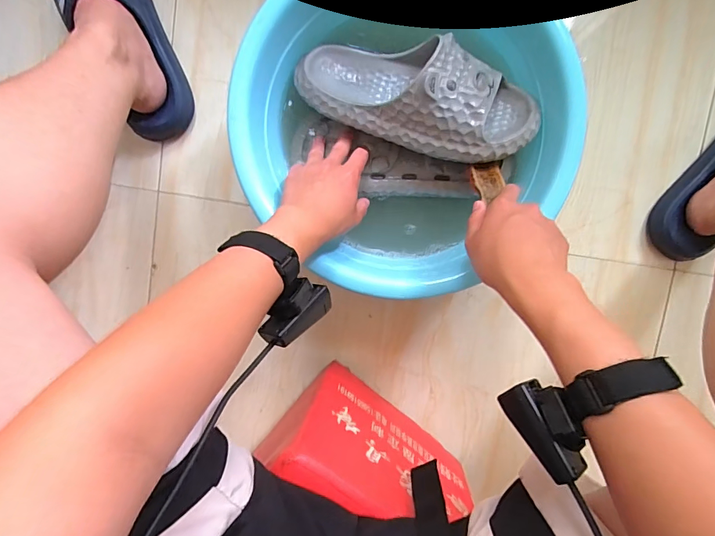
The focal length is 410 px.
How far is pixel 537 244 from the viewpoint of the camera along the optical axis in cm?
34.9

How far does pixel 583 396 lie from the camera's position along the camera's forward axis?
26.2 cm

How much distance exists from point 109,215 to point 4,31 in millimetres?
310

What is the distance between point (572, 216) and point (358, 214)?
35.2cm

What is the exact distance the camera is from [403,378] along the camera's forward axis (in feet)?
2.14

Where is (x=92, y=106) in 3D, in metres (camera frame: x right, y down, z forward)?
(-0.268, -0.164, 0.426)

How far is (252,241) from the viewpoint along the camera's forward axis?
1.143 ft

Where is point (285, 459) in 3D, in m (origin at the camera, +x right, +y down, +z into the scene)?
(-0.069, 0.185, 0.397)

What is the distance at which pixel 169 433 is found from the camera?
238 mm

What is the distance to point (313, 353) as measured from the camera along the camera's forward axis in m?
0.66

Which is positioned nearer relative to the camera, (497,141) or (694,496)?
(694,496)

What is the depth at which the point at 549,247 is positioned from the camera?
1.153ft

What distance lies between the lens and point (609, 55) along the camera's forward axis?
1.890 feet

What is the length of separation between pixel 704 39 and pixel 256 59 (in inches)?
24.76

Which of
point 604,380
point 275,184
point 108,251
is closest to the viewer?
point 604,380

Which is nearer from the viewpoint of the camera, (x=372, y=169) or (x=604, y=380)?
(x=604, y=380)

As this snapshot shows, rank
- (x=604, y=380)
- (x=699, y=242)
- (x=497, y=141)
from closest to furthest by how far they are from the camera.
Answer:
(x=604, y=380) < (x=497, y=141) < (x=699, y=242)

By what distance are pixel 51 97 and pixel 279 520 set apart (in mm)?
429

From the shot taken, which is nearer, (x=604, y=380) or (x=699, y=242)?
(x=604, y=380)

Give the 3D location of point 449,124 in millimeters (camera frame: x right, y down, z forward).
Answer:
(103, -160, 448)

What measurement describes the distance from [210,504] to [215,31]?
2.019ft

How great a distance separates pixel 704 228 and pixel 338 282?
19.99 inches

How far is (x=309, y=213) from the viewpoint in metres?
0.41
